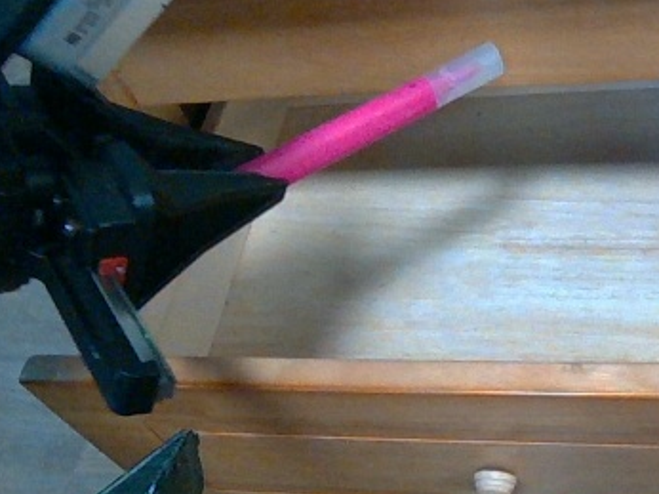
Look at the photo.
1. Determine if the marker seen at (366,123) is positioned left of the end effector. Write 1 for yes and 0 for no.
1
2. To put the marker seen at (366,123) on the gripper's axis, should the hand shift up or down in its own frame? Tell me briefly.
Move down.
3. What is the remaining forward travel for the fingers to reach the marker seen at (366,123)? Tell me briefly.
Approx. 0.225 meters.
